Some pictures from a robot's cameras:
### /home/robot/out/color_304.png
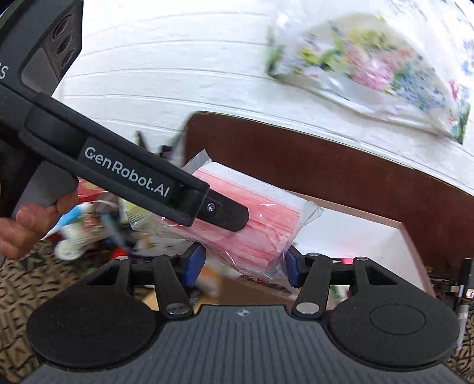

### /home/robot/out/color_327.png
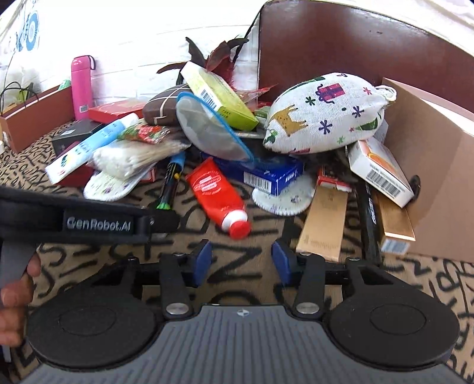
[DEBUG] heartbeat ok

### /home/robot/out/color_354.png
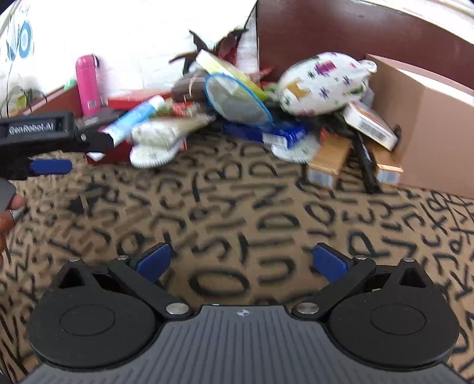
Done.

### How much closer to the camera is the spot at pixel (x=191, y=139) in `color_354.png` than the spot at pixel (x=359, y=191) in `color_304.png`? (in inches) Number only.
3.8

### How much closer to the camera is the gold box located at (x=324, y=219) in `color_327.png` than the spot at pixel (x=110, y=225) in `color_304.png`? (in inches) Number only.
6.2

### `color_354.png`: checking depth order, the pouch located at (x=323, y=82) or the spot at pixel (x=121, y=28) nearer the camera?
pouch located at (x=323, y=82)

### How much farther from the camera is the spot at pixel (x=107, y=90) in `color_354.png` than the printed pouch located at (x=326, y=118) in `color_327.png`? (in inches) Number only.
15.4

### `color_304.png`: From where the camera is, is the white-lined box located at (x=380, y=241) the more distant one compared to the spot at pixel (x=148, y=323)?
Yes

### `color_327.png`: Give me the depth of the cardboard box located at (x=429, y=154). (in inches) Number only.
5.3

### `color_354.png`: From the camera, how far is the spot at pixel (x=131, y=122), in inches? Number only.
10.3

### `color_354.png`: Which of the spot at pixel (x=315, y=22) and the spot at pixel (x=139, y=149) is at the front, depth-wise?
spot at pixel (x=139, y=149)

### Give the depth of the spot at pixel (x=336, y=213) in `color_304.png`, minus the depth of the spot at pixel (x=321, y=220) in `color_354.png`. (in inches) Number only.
9.7

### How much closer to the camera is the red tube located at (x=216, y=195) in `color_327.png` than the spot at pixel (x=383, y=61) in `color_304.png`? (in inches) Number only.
3.3

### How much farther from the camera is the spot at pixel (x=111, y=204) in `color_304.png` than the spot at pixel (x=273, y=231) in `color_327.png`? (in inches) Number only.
7.0

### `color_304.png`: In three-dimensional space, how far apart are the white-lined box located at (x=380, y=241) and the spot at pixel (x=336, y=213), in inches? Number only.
5.1

